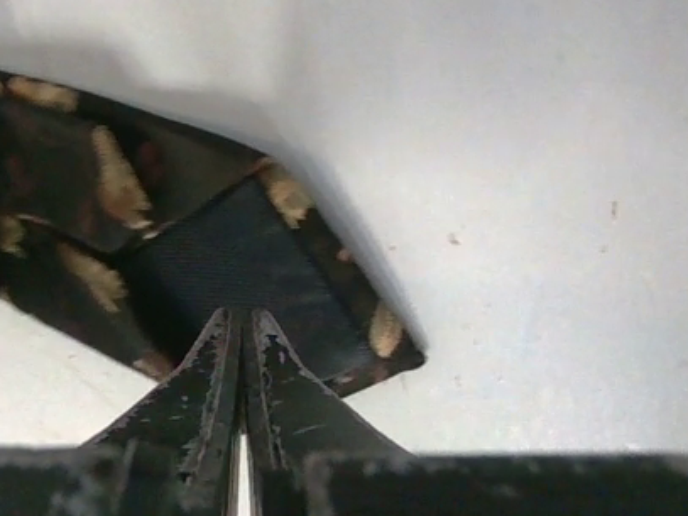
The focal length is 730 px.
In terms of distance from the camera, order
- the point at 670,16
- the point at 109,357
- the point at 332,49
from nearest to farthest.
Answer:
the point at 670,16, the point at 332,49, the point at 109,357

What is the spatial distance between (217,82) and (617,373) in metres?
0.103

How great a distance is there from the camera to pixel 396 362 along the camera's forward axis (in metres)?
0.165

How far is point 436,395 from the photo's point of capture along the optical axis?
172mm

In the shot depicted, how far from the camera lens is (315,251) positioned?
0.518 feet

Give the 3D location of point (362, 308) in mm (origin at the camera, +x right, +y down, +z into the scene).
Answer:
(3, 11, 161)

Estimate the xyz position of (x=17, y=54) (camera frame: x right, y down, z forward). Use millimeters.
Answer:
(-84, -52, 177)

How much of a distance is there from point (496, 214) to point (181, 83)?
0.075m

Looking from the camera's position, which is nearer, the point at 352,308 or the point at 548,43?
the point at 548,43

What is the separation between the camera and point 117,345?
0.192 metres

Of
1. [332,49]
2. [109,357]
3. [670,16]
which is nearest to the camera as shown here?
[670,16]

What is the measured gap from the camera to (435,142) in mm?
148

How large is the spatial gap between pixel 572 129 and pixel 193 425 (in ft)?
0.295

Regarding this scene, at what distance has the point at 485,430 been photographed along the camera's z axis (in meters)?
0.171

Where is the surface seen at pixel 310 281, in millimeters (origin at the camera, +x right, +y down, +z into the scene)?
(-8, 5, 161)

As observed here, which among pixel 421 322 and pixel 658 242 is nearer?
pixel 658 242

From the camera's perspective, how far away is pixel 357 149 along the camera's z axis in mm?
155

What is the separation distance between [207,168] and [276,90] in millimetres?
23

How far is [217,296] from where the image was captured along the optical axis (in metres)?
0.175

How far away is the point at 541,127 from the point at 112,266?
0.107 m

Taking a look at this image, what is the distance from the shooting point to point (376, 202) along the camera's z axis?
158 millimetres

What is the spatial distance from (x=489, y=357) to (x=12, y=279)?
0.443ft

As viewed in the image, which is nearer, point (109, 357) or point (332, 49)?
point (332, 49)
